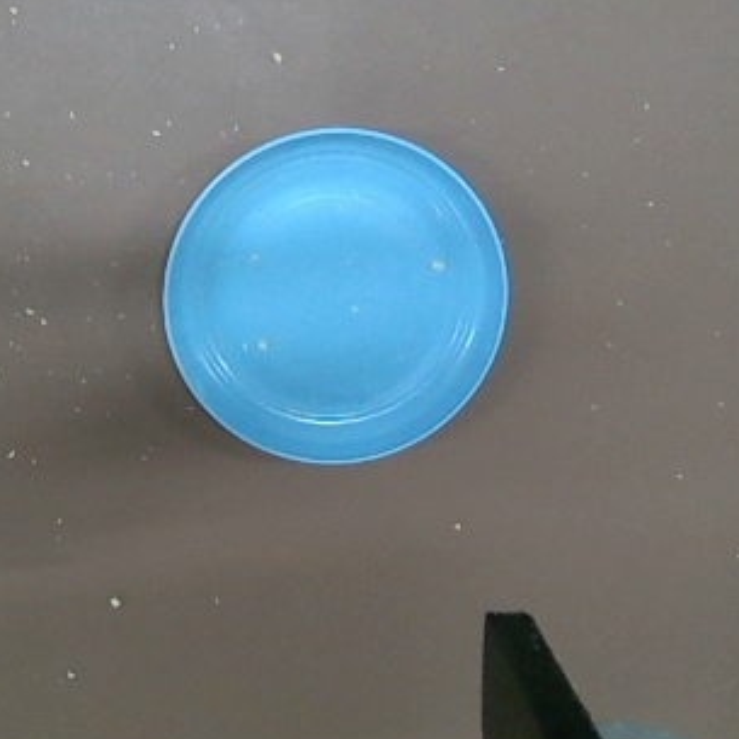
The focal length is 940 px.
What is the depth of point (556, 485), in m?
0.598
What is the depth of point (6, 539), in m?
0.580
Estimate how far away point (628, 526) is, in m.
0.607
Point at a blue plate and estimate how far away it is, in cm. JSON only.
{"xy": [335, 272], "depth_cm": 55.4}
